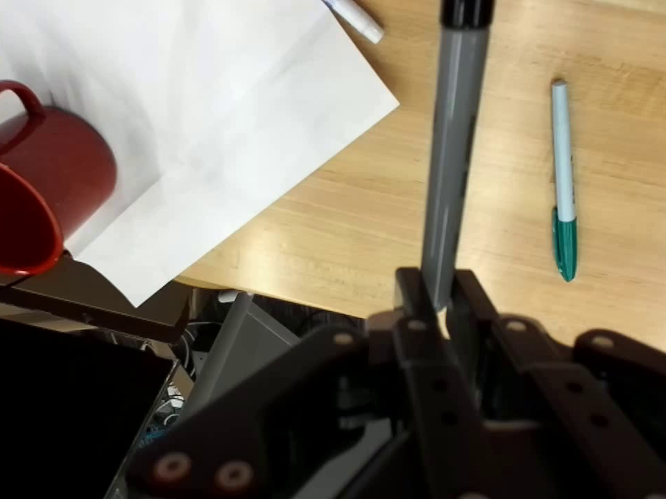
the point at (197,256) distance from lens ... 40.7 centimetres.
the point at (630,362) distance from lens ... 11.0 centimetres.
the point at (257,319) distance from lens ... 152.6 centimetres.
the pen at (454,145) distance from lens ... 12.8 centimetres.
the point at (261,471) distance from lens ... 8.3 centimetres.
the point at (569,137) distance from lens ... 29.7 centimetres.
